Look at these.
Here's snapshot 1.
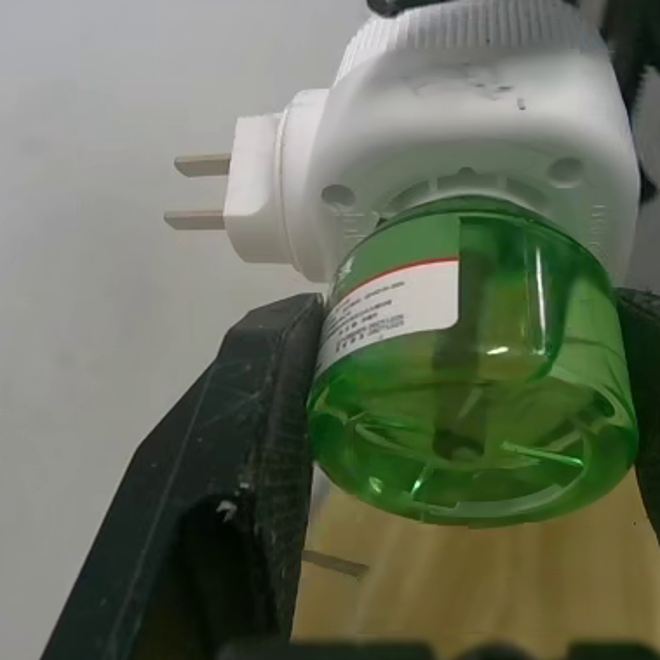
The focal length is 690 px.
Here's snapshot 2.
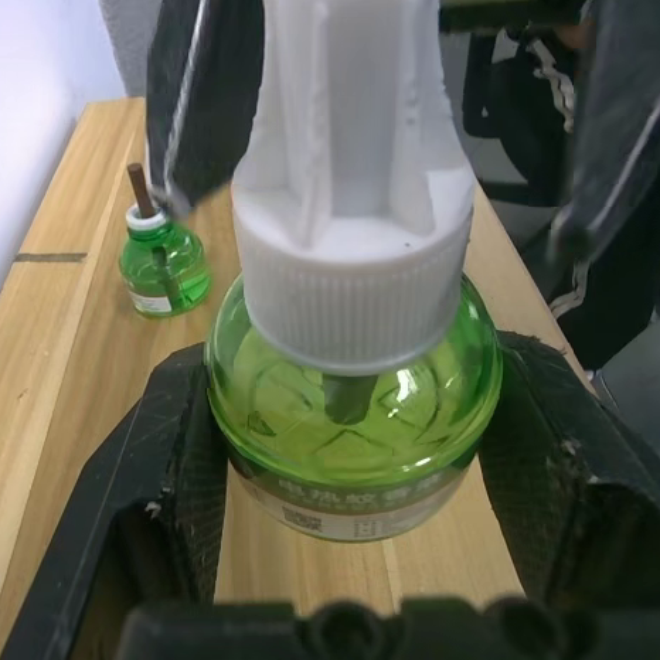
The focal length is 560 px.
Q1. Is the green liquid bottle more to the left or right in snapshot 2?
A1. Left

